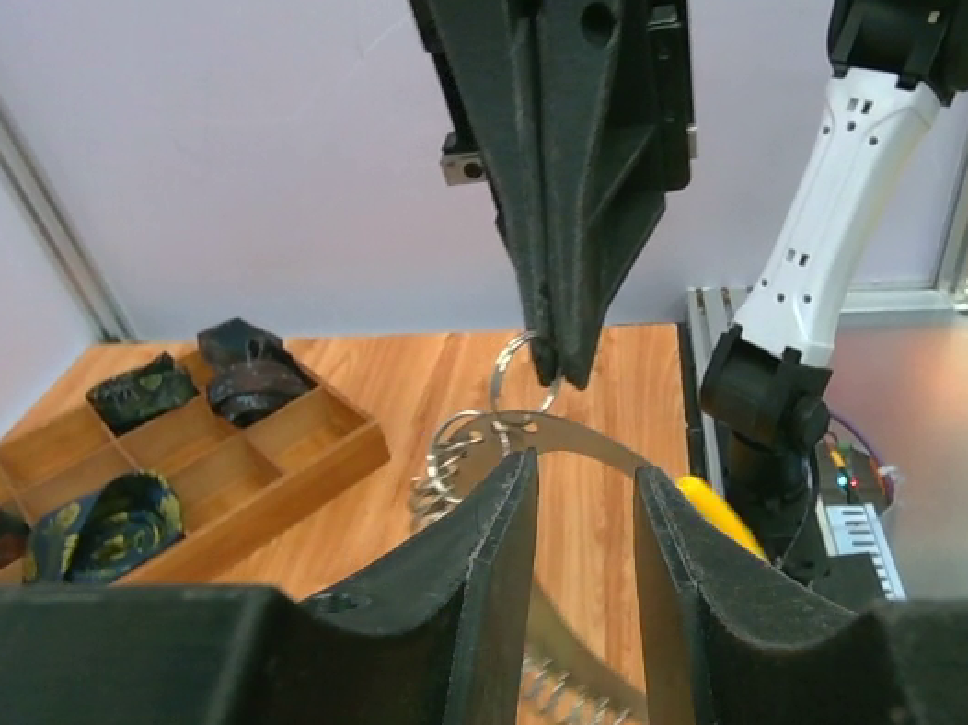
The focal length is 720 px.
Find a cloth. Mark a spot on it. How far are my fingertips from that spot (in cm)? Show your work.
Where the fingertips would meet: pixel (580, 473), depth ≈ 14.9 cm
Cloth: pixel (91, 541), depth ≈ 54.4 cm
Ahead = object depth - fingertip depth = 54.4 - 14.9 = 39.5 cm
Right of the fingertips ≈ -37.7 cm
Down from the fingertips ≈ 10.3 cm
Distance = √(ahead² + right² + down²) = √(39.5² + (-37.7)² + 10.3²) = 55.6 cm
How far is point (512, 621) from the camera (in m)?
0.113
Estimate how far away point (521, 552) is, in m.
0.123
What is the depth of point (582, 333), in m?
0.166
